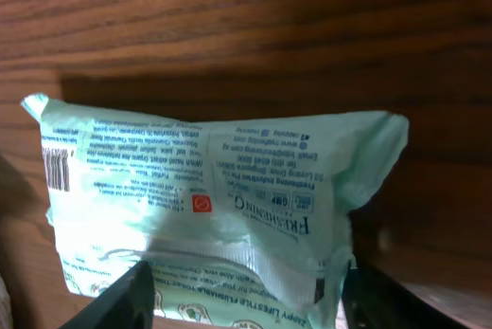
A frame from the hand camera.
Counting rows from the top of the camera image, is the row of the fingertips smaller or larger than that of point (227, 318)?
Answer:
smaller
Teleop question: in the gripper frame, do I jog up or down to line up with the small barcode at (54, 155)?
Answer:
up
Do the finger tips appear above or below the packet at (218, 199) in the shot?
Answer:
below
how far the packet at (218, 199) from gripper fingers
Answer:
approximately 1.2 in
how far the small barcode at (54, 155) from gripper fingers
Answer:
approximately 2.7 in
